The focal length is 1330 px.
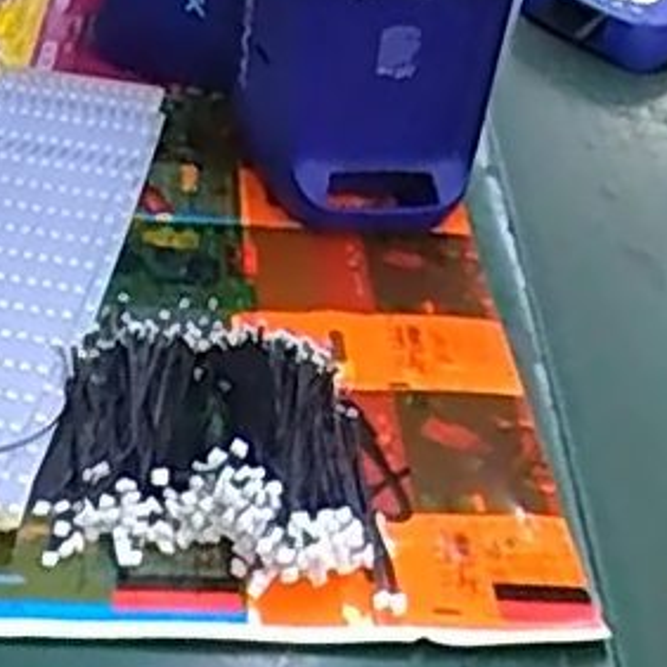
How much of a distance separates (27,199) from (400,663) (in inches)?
16.46

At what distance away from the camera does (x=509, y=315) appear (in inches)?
33.39

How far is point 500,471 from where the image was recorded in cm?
74.0

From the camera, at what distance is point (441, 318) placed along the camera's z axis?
0.825 metres

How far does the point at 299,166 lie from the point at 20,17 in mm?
342

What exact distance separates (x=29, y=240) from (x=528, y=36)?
519mm

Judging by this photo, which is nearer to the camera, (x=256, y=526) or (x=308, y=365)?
(x=256, y=526)

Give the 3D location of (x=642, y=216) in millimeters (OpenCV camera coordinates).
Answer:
(223, -85, 971)

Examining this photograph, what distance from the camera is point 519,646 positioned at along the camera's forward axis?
638mm

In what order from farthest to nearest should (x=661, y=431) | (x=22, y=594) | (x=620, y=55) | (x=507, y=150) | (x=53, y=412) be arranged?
(x=620, y=55), (x=507, y=150), (x=661, y=431), (x=53, y=412), (x=22, y=594)

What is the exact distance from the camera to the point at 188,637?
620 millimetres

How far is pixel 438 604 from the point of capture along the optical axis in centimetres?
65.2

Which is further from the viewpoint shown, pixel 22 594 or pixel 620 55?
pixel 620 55

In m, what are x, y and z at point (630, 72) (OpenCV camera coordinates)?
(0.252, -0.222, 1.137)

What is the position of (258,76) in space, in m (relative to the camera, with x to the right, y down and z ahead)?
(-0.049, -0.167, 0.860)

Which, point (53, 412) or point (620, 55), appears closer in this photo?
point (53, 412)

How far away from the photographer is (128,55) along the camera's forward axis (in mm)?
1070

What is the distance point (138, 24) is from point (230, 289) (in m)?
0.312

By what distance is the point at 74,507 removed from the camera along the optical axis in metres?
0.661

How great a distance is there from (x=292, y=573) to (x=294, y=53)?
343 millimetres

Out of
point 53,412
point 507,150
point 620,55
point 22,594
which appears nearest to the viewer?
point 22,594

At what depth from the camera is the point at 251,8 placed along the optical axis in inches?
33.15

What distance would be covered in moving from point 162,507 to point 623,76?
0.651 meters
